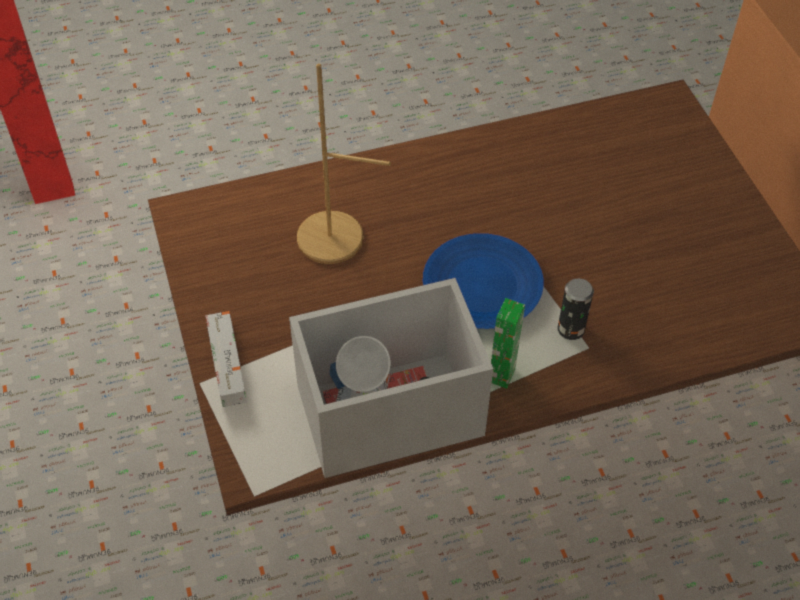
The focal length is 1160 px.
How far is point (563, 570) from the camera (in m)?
2.795
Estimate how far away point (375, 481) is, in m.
2.936
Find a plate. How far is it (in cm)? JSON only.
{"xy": [487, 274], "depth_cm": 232.0}
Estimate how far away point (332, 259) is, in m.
2.329
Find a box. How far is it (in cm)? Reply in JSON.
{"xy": [506, 341], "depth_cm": 204.7}
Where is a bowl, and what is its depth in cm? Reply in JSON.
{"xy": [363, 363], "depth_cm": 201.6}
